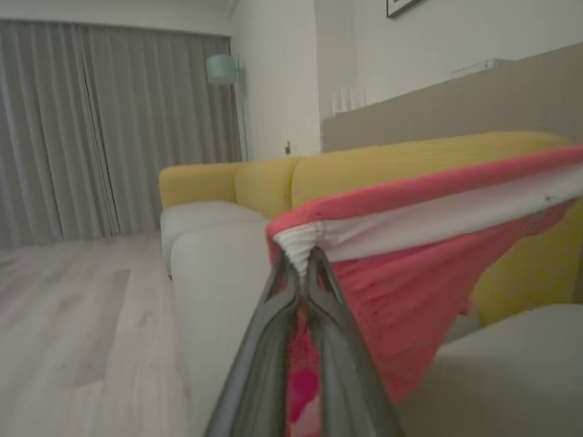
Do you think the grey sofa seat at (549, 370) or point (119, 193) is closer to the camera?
The grey sofa seat at (549, 370).
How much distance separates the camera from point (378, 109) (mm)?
Roughly 1382 millimeters.
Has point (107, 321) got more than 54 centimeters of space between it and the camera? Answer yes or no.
Yes.
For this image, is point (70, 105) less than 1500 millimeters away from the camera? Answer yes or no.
No.
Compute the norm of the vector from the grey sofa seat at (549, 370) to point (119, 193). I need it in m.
Roughly 3.518 meters.
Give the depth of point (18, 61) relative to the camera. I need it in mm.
Roughly 2681 millimeters.
